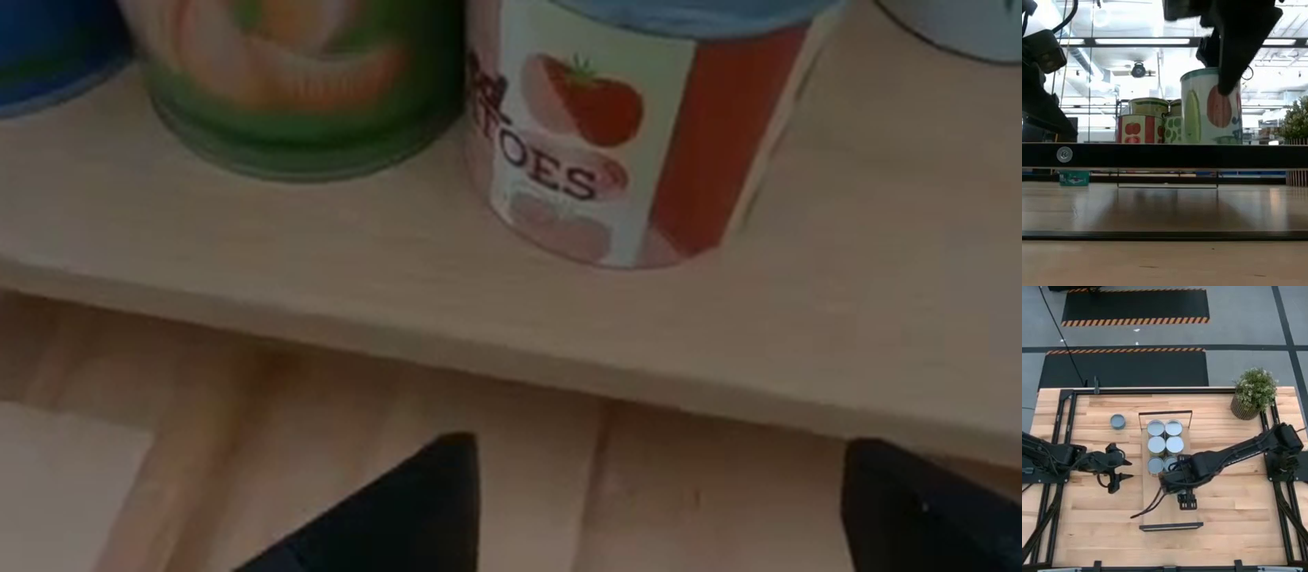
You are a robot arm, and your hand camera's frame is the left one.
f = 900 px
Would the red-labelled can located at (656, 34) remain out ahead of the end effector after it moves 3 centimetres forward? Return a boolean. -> true
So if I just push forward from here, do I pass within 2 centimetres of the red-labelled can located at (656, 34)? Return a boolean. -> false
